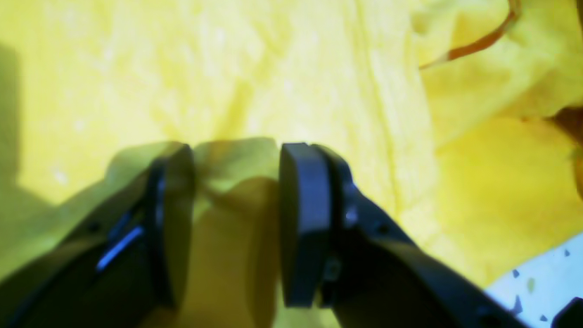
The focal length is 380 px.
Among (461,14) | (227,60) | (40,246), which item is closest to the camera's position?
(40,246)

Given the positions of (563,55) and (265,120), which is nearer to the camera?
(265,120)

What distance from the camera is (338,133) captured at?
0.145m

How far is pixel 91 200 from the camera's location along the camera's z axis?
10.2 cm

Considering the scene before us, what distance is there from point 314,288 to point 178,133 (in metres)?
0.063

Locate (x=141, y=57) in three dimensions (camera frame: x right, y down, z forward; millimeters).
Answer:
(-45, -32, 113)

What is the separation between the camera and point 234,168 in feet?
0.399

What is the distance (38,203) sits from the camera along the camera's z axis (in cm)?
9.5

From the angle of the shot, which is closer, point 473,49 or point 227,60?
point 227,60

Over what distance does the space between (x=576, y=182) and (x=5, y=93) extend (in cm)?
25.1

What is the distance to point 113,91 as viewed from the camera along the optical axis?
0.356 feet

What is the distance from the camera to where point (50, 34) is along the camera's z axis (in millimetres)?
99

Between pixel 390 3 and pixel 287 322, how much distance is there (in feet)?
0.413

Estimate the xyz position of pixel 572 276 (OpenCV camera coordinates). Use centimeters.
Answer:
(14.2, 5.8, 20.7)

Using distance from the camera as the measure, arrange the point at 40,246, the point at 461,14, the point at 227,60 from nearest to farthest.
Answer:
1. the point at 40,246
2. the point at 227,60
3. the point at 461,14

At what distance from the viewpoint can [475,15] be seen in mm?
181

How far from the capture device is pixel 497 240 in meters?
0.180

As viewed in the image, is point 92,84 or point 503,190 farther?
point 503,190

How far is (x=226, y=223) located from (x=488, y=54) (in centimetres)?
14.1

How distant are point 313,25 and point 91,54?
0.251 feet

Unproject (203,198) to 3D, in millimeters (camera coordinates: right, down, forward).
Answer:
(-27, 11, 115)

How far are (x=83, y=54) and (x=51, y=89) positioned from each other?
0.044ft

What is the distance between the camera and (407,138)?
0.155 meters
